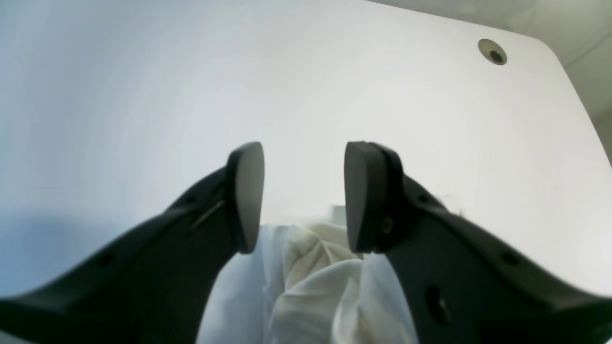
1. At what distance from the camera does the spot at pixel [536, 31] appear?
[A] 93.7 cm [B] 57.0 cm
[B] 57.0 cm
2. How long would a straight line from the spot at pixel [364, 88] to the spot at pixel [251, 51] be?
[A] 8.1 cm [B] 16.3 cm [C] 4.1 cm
[B] 16.3 cm
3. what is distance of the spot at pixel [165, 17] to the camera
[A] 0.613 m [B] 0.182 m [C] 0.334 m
[C] 0.334 m
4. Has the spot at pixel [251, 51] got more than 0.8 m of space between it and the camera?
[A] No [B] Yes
[A] No
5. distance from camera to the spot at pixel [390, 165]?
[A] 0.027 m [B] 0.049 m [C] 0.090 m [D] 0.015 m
[C] 0.090 m
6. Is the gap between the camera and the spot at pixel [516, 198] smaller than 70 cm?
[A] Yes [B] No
[A] Yes
